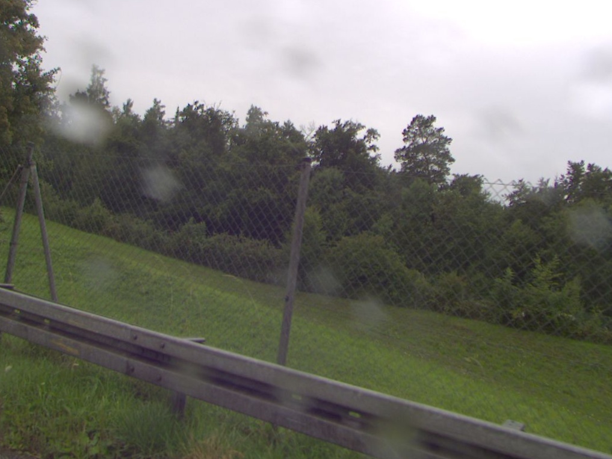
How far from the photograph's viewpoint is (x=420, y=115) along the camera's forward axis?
71909mm

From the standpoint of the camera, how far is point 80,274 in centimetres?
4399

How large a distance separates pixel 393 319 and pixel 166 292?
51.0 feet

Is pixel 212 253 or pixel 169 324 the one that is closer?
pixel 169 324

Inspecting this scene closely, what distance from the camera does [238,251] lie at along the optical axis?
164 feet

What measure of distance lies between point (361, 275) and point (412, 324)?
5555 mm

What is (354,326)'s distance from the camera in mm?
39300

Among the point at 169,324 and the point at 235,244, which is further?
the point at 235,244

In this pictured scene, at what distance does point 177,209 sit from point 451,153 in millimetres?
34400

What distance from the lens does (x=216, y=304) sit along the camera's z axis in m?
38.2

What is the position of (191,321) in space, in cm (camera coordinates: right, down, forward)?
(-691, 531, 3529)

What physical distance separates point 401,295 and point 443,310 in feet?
9.98

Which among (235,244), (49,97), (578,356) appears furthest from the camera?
(235,244)

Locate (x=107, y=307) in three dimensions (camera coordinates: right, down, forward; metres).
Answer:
(-12.82, 4.83, 37.34)

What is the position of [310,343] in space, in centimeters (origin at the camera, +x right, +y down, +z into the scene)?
(19, 607, 3307)

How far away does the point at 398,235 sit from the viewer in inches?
2597

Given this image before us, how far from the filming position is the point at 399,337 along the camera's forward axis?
1520 inches

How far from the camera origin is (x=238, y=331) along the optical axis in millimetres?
33921

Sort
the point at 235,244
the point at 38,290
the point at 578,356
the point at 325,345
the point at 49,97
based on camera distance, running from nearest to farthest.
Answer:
the point at 49,97
the point at 325,345
the point at 578,356
the point at 38,290
the point at 235,244

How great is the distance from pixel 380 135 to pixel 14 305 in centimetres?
5524

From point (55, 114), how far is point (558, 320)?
31983 millimetres

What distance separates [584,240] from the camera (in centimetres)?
5353

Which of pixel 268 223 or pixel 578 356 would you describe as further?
pixel 268 223
